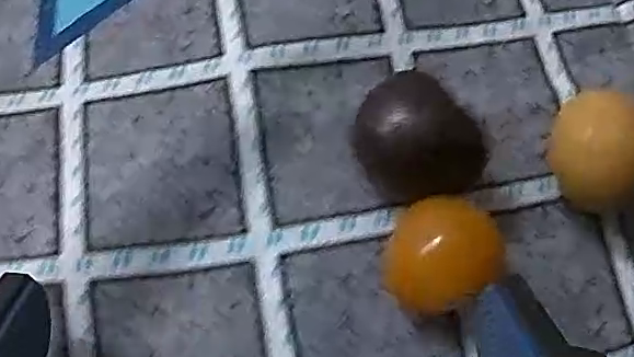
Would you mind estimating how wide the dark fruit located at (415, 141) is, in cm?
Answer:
approx. 2.7cm
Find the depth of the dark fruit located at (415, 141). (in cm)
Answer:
approx. 12.8cm
